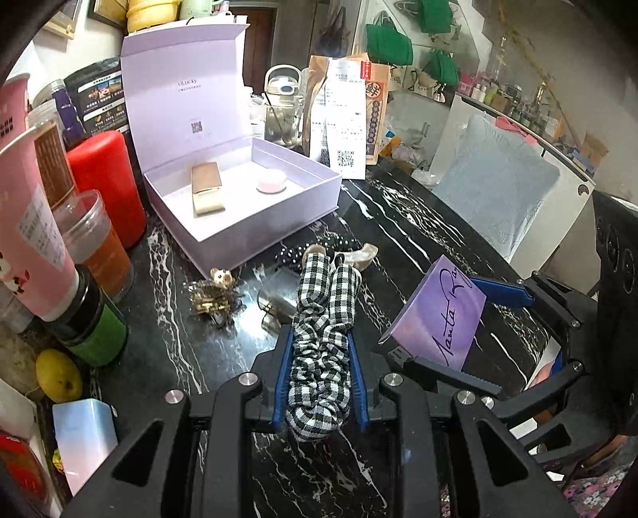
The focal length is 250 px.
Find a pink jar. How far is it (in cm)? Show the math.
Pixel: (271, 185)
Edges: (256, 180), (286, 182)
Span in the image = √((286 - 256)² + (182 - 180)²) = 30 px
Physical span ≈ 4.6 cm
Depth = focal length × physical span / span in the image = 250 × 4.6 / 30 = 38.3 cm
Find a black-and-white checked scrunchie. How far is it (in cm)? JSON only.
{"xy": [323, 318], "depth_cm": 11.3}
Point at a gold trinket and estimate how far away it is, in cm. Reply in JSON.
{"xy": [211, 297], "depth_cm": 20.9}
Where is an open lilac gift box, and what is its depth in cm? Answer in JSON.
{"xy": [256, 222], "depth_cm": 25.1}
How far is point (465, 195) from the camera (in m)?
0.80
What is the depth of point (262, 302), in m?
0.21
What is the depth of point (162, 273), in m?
0.24
